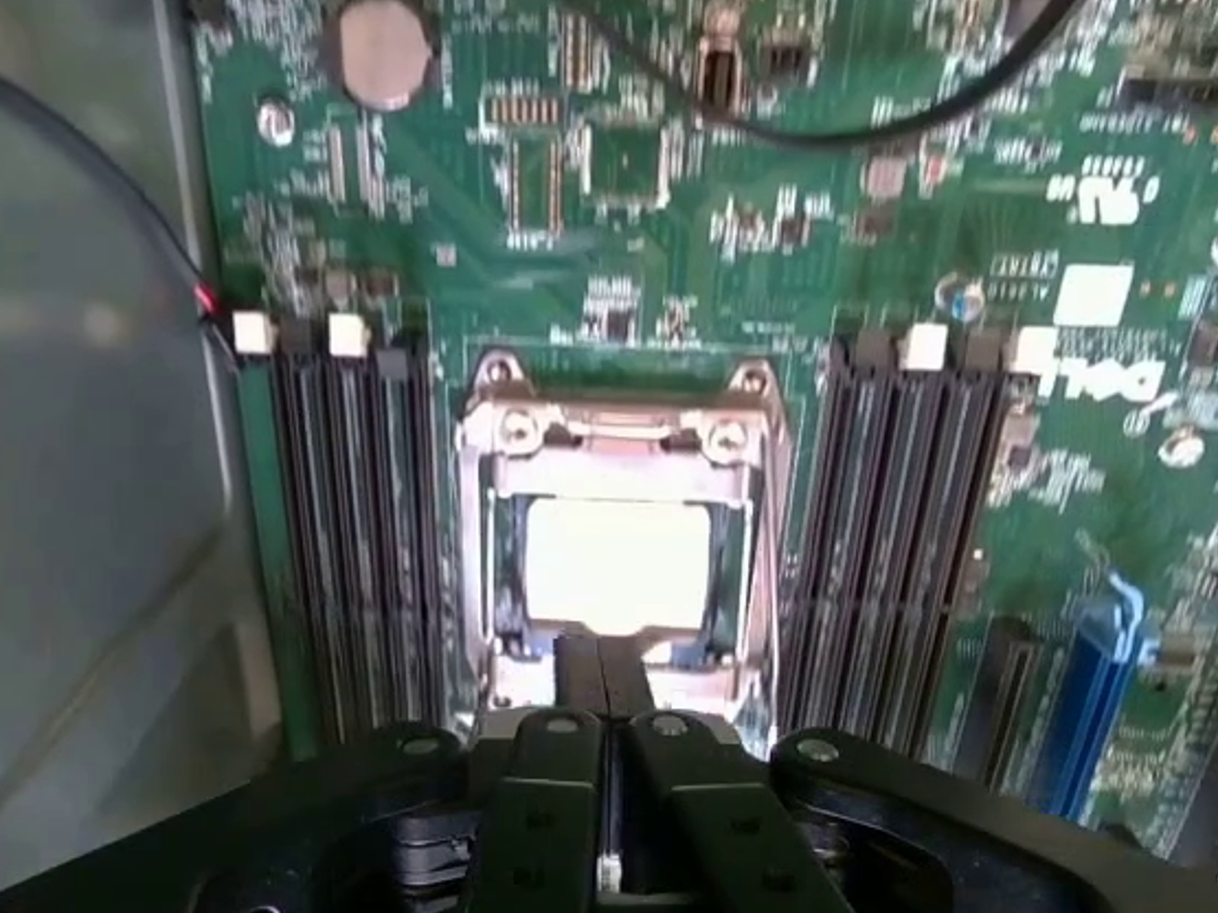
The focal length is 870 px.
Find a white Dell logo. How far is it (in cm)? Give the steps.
Position in the image: (1113, 382)
Edges: (1058, 379), (1159, 382)
Size in the image = sqrt((1159 - 1058)^2 + (382 - 379)^2) = 101 px
True size ≈ 2.1 cm
Depth = focal length * true size / size in the image = 870 * 2.1 / 101 = 18.1 cm
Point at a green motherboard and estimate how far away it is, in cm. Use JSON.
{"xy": [661, 170], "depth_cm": 17.6}
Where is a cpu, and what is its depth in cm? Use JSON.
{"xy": [617, 558], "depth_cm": 20.4}
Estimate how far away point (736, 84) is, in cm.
15.6
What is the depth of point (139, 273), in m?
0.167
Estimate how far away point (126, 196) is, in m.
0.161
